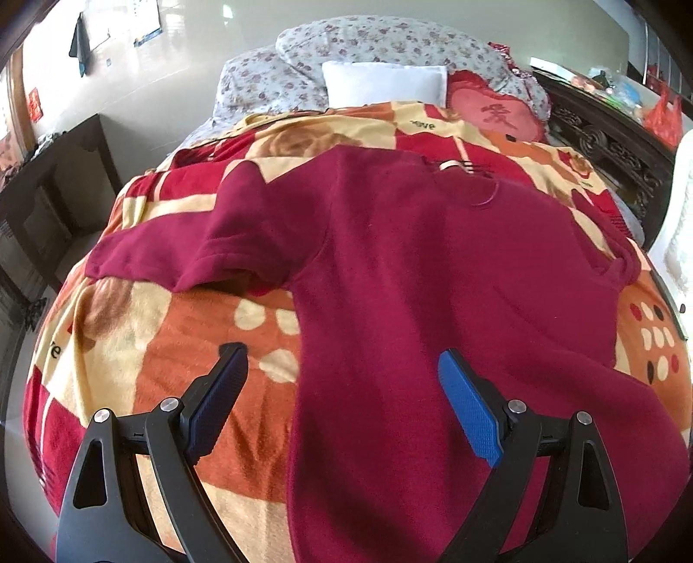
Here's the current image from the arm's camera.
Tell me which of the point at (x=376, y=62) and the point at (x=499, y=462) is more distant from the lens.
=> point at (x=376, y=62)
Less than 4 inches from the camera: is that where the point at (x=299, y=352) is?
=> no
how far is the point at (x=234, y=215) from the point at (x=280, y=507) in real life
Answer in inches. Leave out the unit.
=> 9.3
